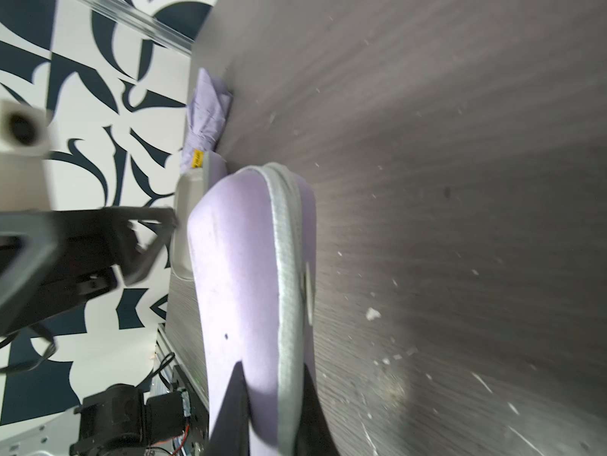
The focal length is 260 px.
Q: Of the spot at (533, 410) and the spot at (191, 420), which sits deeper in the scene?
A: spot at (191, 420)
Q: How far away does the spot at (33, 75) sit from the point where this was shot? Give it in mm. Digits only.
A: 506
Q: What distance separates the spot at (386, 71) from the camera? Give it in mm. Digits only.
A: 196
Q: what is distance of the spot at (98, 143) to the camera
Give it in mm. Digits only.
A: 579
